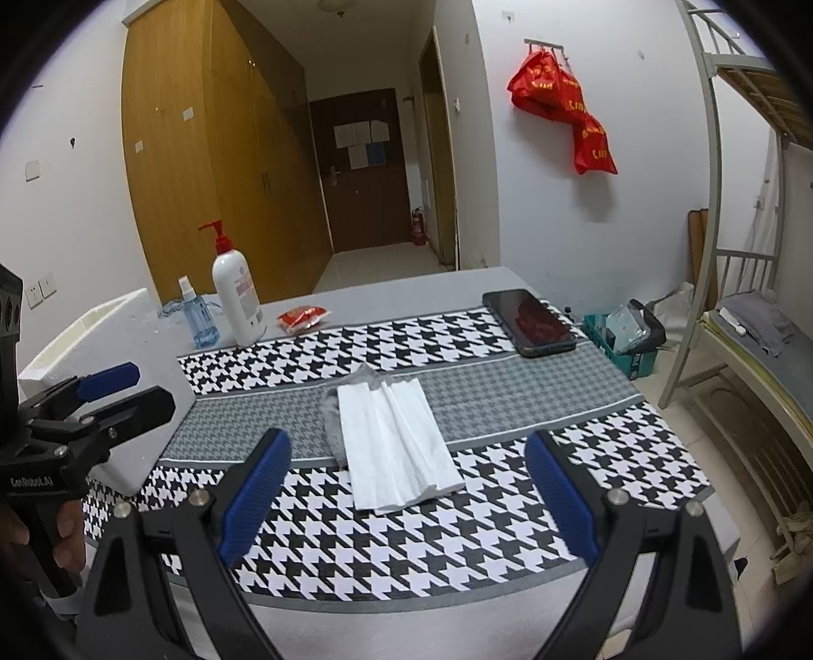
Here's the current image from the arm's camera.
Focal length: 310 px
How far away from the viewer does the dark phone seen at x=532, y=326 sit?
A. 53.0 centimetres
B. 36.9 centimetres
B

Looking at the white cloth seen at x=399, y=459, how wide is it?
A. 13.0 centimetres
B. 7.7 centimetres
B

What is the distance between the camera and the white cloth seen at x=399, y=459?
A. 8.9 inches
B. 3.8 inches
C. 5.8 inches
A

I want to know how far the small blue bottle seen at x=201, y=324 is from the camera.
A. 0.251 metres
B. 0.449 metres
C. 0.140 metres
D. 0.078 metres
B

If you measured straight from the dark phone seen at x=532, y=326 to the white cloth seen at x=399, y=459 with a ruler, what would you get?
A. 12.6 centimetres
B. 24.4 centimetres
B

